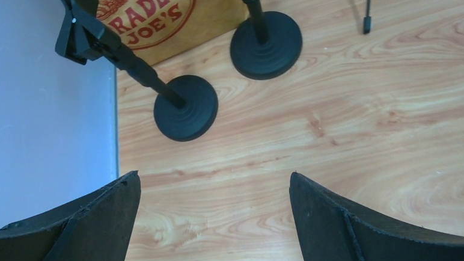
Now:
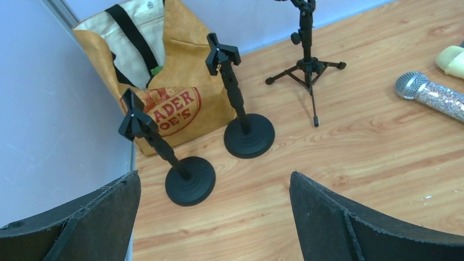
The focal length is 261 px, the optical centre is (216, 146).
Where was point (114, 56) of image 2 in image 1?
out of view
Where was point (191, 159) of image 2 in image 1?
[186, 78]
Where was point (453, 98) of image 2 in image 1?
out of view
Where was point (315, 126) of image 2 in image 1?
[365, 33]
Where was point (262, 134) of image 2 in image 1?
[285, 44]
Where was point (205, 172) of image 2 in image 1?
[204, 98]
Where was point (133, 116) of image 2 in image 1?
[75, 22]
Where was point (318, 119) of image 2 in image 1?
[371, 21]
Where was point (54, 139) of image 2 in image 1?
out of view
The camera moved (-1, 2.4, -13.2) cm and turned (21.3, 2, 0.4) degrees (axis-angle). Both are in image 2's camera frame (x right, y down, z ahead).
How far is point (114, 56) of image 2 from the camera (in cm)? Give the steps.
In image 1: out of view, so can't triangulate
Depth ≈ 53.3 cm
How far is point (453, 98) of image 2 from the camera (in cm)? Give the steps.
In image 1: out of view, so can't triangulate
Depth ≈ 43.4 cm
